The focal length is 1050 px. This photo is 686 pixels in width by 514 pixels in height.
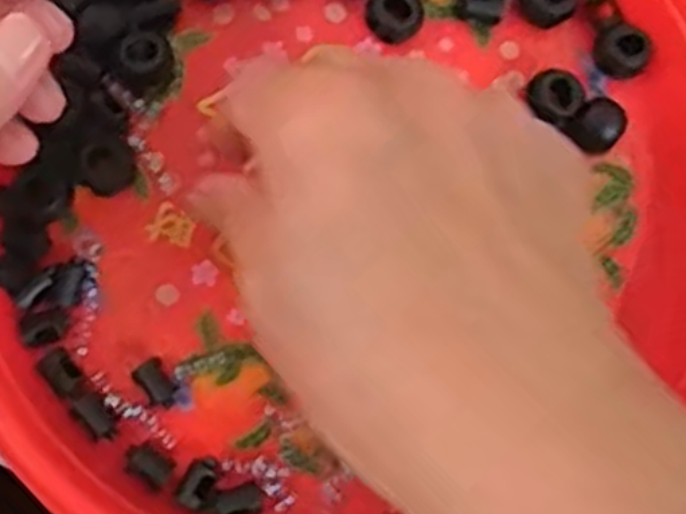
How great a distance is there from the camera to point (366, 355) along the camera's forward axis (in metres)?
0.197

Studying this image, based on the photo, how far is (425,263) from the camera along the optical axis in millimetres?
197

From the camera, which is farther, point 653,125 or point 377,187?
point 653,125

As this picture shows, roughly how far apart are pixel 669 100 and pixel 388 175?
17.0cm

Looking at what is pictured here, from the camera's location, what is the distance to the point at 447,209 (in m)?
0.202

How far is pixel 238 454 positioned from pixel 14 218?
3.72 inches

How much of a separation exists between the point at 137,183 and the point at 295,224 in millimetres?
120

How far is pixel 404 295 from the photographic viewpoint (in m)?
0.195

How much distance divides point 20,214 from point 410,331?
0.506 ft

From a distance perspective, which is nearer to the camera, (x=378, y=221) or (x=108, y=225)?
(x=378, y=221)

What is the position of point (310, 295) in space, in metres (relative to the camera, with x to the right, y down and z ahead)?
(-0.007, 0.007, 0.204)

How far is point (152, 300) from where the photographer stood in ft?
1.019

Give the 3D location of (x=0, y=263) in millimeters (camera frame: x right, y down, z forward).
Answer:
(-97, 2, 293)

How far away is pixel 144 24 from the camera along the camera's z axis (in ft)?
1.032

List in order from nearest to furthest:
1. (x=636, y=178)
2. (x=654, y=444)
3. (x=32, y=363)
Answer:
(x=654, y=444), (x=32, y=363), (x=636, y=178)

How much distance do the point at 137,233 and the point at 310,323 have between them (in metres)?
0.123

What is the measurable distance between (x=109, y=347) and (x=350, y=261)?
0.426 feet

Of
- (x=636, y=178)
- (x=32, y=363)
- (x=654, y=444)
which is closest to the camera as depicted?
(x=654, y=444)

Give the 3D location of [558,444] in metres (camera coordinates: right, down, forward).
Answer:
(0.036, 0.031, 0.184)

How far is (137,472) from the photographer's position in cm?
29.8

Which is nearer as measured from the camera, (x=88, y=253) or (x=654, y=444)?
(x=654, y=444)

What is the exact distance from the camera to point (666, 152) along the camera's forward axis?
13.19 inches

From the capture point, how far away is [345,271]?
0.655 feet
